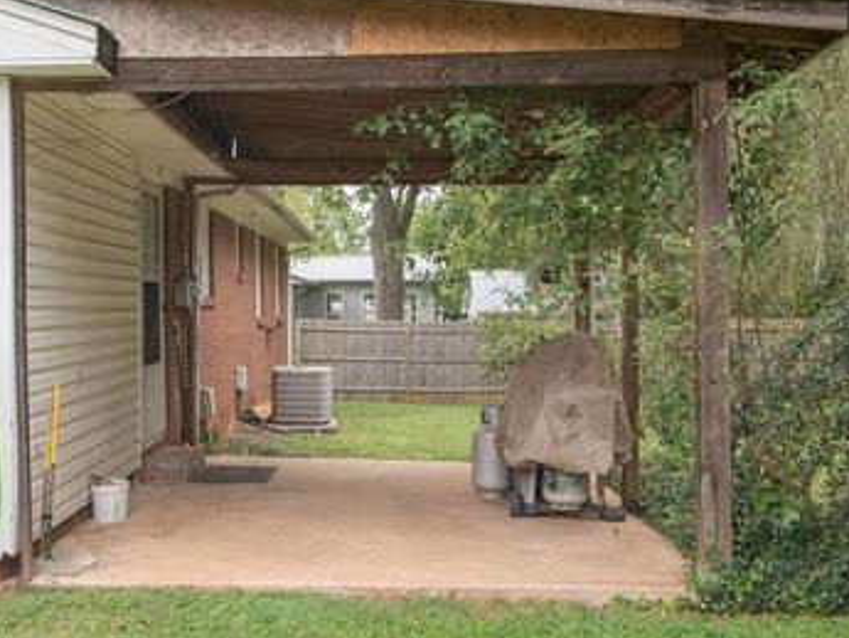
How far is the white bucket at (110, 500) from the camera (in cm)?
634.4
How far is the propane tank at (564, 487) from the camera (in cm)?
659.4
